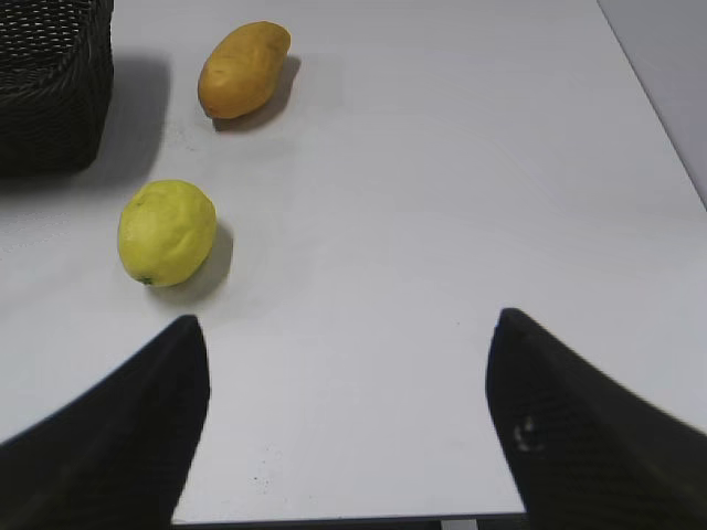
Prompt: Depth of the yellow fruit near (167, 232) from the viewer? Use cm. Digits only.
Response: 37.5

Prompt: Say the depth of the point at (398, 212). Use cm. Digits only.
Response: 44.3

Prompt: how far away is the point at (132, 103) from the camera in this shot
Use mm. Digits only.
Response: 552

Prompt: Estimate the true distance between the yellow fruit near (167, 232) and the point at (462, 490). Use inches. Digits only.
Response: 9.9

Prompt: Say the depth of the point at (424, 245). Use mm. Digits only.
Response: 421

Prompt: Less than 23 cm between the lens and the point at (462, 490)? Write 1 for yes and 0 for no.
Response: 0

